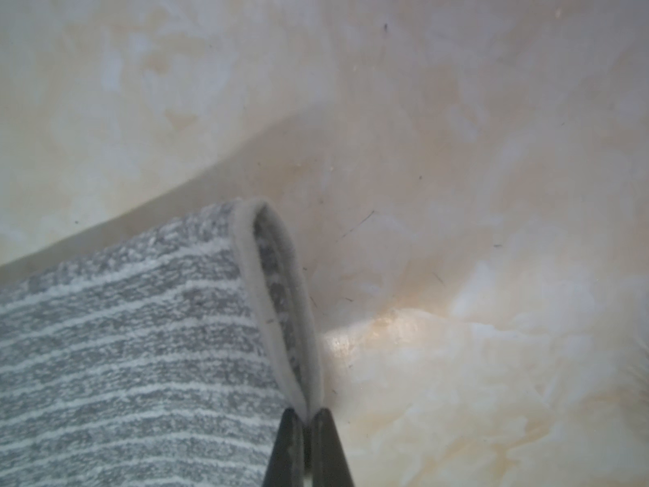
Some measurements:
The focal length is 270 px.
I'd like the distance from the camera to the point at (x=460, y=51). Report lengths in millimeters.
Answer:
Roughly 96 millimeters.
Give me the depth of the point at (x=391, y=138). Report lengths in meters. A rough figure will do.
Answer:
I'd say 0.10 meters.
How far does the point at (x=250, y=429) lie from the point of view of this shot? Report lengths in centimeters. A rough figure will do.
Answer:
11 centimeters, roughly.
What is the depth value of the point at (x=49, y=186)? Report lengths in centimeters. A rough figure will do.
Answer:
Roughly 10 centimeters.
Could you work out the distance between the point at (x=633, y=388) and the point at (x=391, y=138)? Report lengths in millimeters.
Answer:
About 154 millimeters, straight-line.
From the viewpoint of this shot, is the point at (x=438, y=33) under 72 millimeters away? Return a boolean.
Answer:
false
